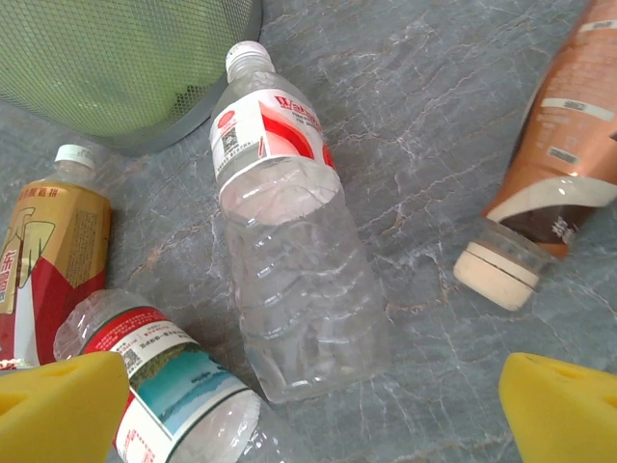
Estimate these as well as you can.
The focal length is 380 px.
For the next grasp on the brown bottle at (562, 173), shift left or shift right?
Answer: Right
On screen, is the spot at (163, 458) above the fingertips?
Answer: No
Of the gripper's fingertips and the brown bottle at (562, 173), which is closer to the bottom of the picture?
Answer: The gripper's fingertips
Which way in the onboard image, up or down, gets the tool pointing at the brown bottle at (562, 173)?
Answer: Up
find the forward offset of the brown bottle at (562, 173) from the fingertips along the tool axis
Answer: 7.1 cm
